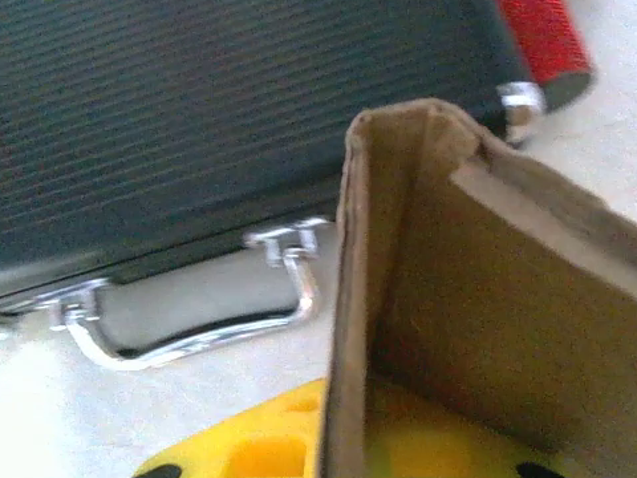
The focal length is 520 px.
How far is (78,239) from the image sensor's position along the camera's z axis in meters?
0.193

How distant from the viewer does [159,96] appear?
19.8 cm

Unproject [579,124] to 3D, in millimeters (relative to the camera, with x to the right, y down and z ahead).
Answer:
(120, -53, 231)

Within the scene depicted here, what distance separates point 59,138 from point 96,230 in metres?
0.041

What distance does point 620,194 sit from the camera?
22.0 cm

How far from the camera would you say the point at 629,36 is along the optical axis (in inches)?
9.31

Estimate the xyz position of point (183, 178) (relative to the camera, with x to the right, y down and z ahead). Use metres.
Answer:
(-0.048, -0.022, 0.188)

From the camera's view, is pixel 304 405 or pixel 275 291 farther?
pixel 275 291

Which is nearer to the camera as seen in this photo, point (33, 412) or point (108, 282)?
point (108, 282)

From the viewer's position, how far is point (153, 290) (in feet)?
0.817

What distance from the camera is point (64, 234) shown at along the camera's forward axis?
0.635ft

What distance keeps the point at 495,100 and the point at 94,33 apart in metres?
0.159

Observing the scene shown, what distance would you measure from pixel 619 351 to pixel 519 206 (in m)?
0.028

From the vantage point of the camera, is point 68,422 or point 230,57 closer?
point 230,57

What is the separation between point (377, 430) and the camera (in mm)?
72

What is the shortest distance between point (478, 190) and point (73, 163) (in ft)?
0.565

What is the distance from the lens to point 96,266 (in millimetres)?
203

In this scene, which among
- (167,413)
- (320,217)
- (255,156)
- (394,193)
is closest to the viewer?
(394,193)

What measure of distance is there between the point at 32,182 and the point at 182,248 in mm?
61

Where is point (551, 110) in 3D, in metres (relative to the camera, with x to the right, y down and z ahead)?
(0.105, -0.057, 0.226)

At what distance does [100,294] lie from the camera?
0.751 ft

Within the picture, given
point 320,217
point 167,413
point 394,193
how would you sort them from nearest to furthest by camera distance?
point 394,193 < point 320,217 < point 167,413

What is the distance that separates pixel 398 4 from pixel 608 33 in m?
0.122
